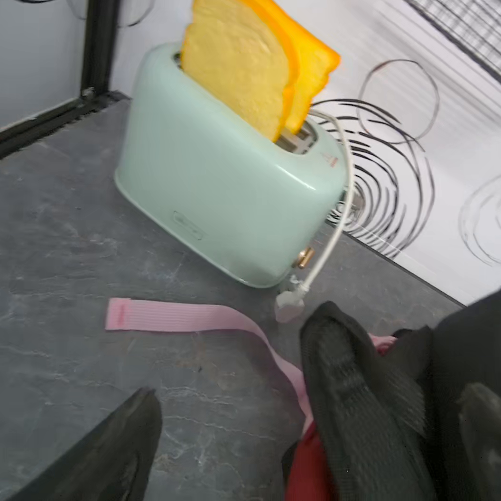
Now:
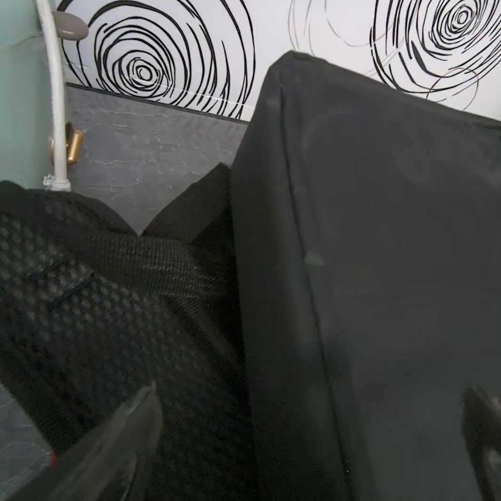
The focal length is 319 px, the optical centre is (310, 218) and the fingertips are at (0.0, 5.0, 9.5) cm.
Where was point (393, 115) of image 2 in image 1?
out of view
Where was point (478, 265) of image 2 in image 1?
out of view
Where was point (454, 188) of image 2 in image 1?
out of view
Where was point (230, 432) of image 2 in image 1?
out of view
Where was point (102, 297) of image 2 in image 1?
[366, 401]
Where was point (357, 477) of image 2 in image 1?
out of view
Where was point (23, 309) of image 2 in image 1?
[333, 391]
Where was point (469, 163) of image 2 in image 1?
out of view
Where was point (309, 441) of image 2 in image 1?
out of view
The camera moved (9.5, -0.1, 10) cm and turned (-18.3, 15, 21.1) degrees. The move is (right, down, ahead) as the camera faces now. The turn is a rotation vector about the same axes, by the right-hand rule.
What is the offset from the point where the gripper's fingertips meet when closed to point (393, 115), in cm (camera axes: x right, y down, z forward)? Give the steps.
Match in image 1: out of view, so can't triangulate
Estimated depth ~ 21.7 cm
Right of the camera ~ 5.7 cm
Down from the camera ~ -6.6 cm
Offset = (right, down, depth) - fingertips = (5.7, -6.6, 21.7) - (0.0, 5.0, 9.5) = (5.7, -11.6, 12.2) cm
Between the fingers? no
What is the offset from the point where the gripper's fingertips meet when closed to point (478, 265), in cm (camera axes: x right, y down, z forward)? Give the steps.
Match in image 1: out of view, so can't triangulate
Estimated depth ~ 20.8 cm
Right of the camera ~ 11.0 cm
Down from the camera ~ 2.9 cm
Offset = (right, down, depth) - fingertips = (11.0, 2.9, 20.8) - (0.0, 5.0, 9.5) = (11.0, -2.1, 11.3) cm
Between the fingers? no
